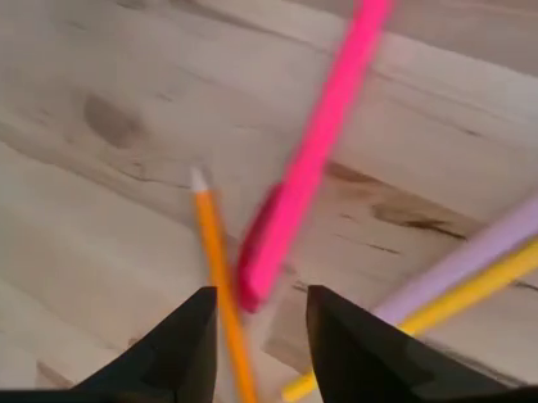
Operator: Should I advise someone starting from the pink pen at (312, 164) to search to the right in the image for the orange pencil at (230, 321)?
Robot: no
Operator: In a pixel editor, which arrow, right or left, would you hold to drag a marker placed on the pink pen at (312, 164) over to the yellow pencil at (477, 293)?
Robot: right
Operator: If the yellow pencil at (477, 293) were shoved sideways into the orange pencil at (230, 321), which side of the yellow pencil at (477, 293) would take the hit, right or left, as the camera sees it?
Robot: left
